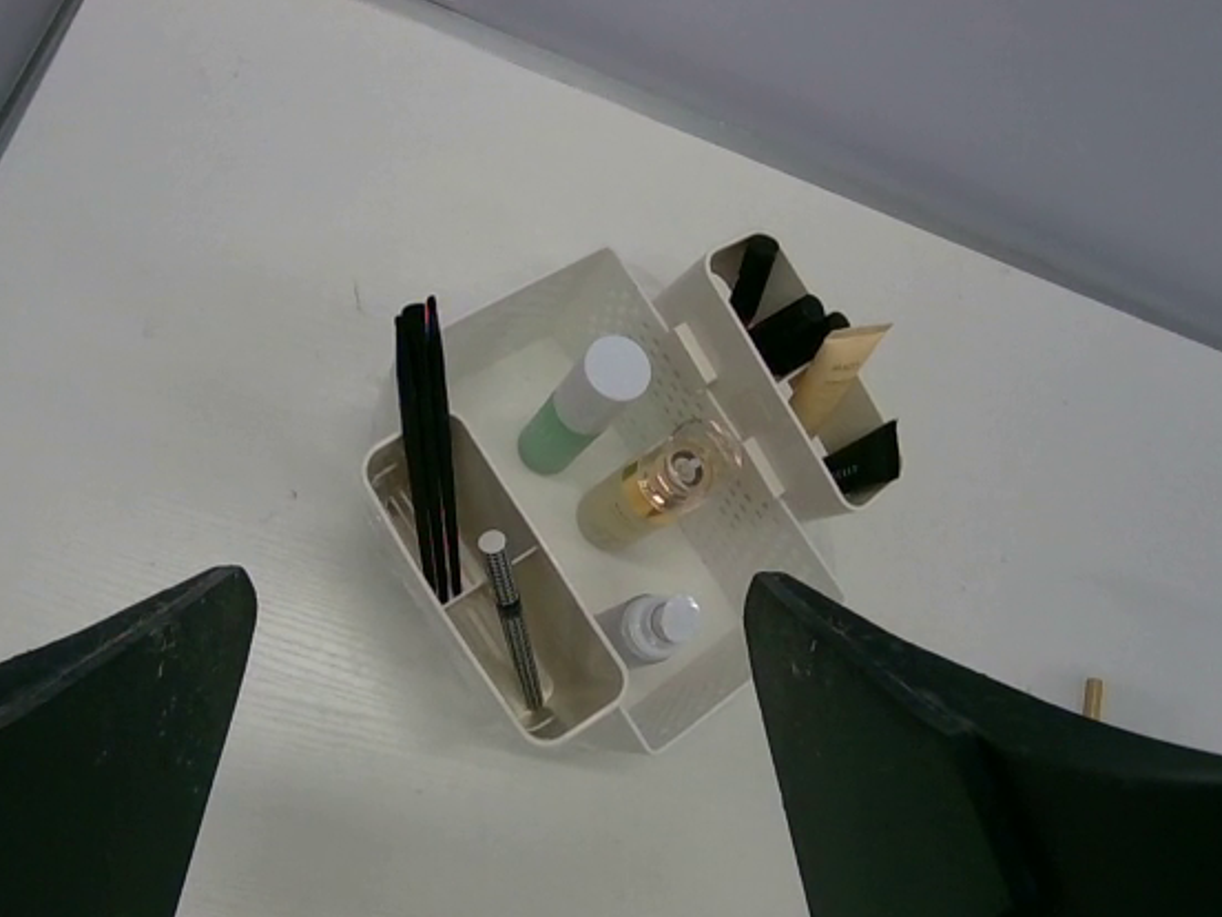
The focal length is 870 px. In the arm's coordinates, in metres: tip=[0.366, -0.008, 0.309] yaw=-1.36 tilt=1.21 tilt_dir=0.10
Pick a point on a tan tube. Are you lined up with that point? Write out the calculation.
Tan tube: at (822, 384)
Going straight down, the gripper lands at: (353, 703)
Error right in the image ≈ 0.175 m
Error up in the image ≈ 0.126 m
Image right, in the arm's axes = (cos(yaw), sin(yaw)) = (cos(-1.36), sin(-1.36)) = (0.209, -0.978)
Image up, in the arm's axes = (-sin(yaw), cos(yaw)) = (0.978, 0.209)
Move = error right * image right + error up * image up = 0.175 * (0.209, -0.978) + 0.126 * (0.978, 0.209) = (0.160, -0.145) m
New position = tip + move = (0.366, -0.008) + (0.160, -0.145) = (0.526, -0.153) m
Length of the move = sqrt(0.160^2 + (-0.145)^2) = 0.216 m
Lined up (within 0.02 m)? 0.216 >= 0.02, so no
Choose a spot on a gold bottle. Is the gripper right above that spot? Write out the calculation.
Gold bottle: at (676, 475)
Going straight down, the gripper lands at: (353, 703)
Error right in the image ≈ 0.123 m
Error up in the image ≈ 0.093 m
Image right, in the arm's axes = (cos(yaw), sin(yaw)) = (cos(-1.36), sin(-1.36)) = (0.209, -0.978)
Image up, in the arm's axes = (-sin(yaw), cos(yaw)) = (0.978, 0.209)
Move = error right * image right + error up * image up = 0.123 * (0.209, -0.978) + 0.093 * (0.978, 0.209) = (0.117, -0.101) m
New position = tip + move = (0.366, -0.008) + (0.117, -0.101) = (0.483, -0.109) m
Length of the move = sqrt(0.117^2 + (-0.101)^2) = 0.155 m
Lined up (within 0.02 m)? 0.155 >= 0.02, so no
